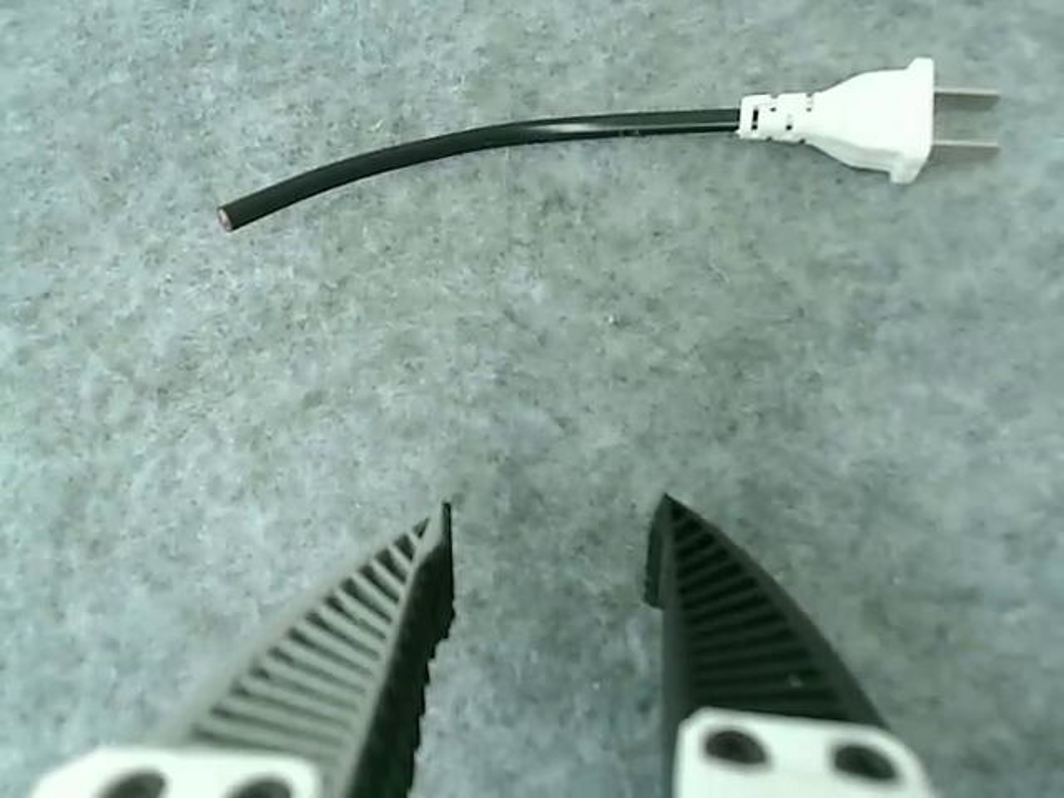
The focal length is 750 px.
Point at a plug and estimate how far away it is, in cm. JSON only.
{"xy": [873, 120], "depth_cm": 15.8}
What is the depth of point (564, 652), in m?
0.15
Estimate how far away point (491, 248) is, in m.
0.18
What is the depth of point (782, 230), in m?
0.17
